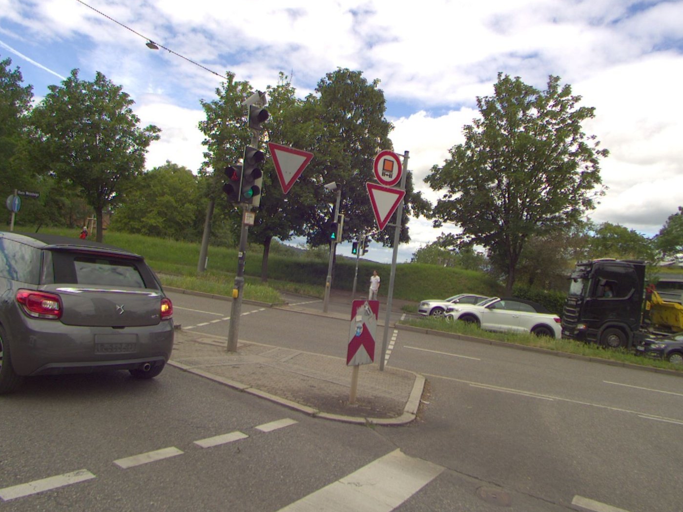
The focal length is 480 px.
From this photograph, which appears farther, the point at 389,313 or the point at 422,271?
the point at 422,271

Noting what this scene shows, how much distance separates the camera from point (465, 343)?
1463cm

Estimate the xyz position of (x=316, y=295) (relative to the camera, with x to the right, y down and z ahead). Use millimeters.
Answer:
(-1279, 1919, 24647)

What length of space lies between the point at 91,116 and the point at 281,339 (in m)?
22.7

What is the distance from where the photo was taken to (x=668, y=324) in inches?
801

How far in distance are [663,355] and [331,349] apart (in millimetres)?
13013

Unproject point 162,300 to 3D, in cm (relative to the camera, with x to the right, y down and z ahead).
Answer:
(-183, 44, 492)

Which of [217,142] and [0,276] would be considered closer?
[0,276]

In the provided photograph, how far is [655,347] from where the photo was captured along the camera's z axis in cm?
1700

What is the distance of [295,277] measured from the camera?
3147cm

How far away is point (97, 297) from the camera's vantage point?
4.21m

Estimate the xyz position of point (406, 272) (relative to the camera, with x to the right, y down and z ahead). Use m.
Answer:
(4.57, 1.13, 33.64)

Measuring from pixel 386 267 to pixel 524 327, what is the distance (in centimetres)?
1785

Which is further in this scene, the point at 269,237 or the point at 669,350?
the point at 269,237

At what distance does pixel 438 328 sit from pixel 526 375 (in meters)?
4.92

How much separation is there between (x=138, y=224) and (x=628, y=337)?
61734 mm

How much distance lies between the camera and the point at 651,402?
33.2ft

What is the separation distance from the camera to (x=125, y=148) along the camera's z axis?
2796cm

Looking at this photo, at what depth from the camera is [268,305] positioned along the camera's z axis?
15587 mm

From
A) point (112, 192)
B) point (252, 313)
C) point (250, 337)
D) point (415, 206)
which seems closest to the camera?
point (250, 337)

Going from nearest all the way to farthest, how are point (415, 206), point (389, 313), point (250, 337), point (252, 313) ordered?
point (250, 337), point (252, 313), point (389, 313), point (415, 206)

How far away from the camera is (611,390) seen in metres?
10.7

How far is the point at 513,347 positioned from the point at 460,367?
5058 millimetres
